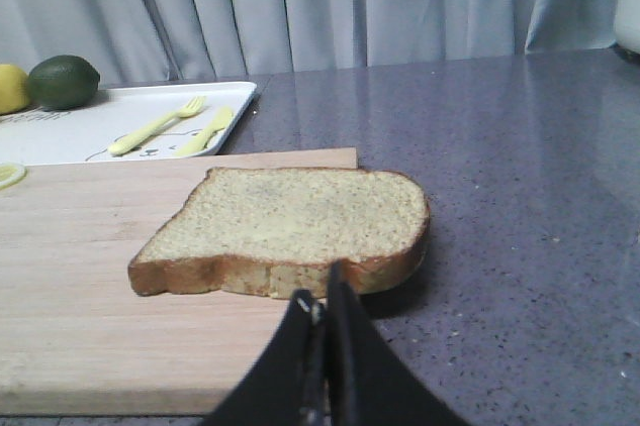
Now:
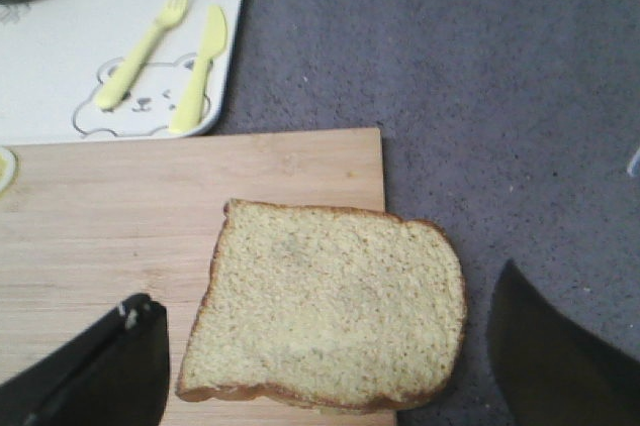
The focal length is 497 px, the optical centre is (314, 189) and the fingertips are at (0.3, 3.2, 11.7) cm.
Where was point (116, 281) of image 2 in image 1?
[91, 229]
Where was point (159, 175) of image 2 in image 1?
[152, 175]
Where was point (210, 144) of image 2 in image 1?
[203, 160]
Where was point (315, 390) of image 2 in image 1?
[273, 257]
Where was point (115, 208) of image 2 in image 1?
[106, 192]
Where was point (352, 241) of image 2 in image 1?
[322, 182]
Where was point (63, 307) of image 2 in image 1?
[33, 245]
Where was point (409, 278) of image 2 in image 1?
[374, 198]
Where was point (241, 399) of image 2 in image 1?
[196, 287]
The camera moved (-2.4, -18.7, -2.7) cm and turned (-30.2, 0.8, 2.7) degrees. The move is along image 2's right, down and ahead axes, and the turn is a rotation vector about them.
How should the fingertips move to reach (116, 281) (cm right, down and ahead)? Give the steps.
Same point in image 1: (91, 229)
Lens distortion: small
With the camera's turn undone = (91, 229) rotated by (30.2, -0.8, -2.7) degrees = (55, -37)
Disparity in y = -37 − 281 = -318 px
Pixels from centre = -37 − 189 = -226 px
Depth = (focal length × move down − pixels from centre × move ahead) ÷ disparity = (497 × (-18.7) − (-226) × (-2.7)) ÷ (-318) = (-9293.9 − 610.2) ÷ (-318) = -9904.1 ÷ (-318) = 31.1 cm
Right of the camera = (x − centre x) × depth ÷ focal length = (116 − 314) × 31.1 ÷ 497 = -12.4 cm
Down from the camera = (y − centre y) × depth ÷ focal length = (281 − 189) × 31.1 ÷ 497 = 5.8 cm
Offset = (right, down, depth) − fingertips = (-12.4, 5.8, 31.1) − (0.3, 3.2, 11.7) = (-12.7, 2.6, 19.4) cm
Between the fingers? no
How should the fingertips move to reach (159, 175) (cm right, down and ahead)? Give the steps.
Same point in image 1: (152, 175)
Lens distortion: small
With the camera's turn undone = (152, 175) rotated by (30.2, -0.8, -2.7) degrees = (108, -110)
Disparity in y = -110 − 175 = -285 px
Pixels from centre = -110 − 189 = -299 px
Depth = (focal length × move down − pixels from centre × move ahead) ÷ disparity = (497 × (-18.7) − (-299) × (-2.7)) ÷ (-285) = (-9293.9 − 807.3) ÷ (-285) = -10101.2 ÷ (-285) = 35.4 cm
Right of the camera = (x − centre x) × depth ÷ focal length = (159 − 314) × 35.4 ÷ 497 = -11.0 cm
Down from the camera = (y − centre y) × depth ÷ focal length = (175 − 189) × 35.4 ÷ 497 = -1.0 cm
Offset = (right, down, depth) − fingertips = (-11.0, -1.0, 35.4) − (0.3, 3.2, 11.7) = (-11.3, -4.2, 23.7) cm
Between the fingers? no
